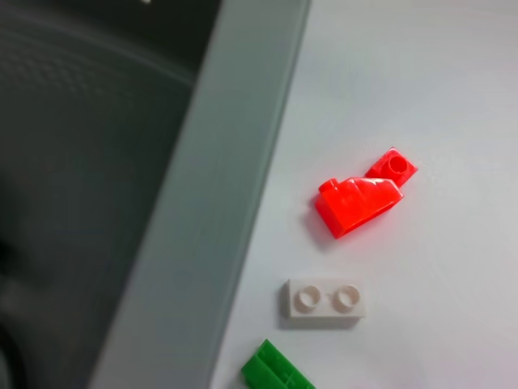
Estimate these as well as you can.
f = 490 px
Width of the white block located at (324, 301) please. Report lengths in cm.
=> 1.7 cm.
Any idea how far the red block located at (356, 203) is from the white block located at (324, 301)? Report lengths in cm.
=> 4.5 cm.
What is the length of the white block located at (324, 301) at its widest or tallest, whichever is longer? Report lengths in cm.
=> 3.1 cm.
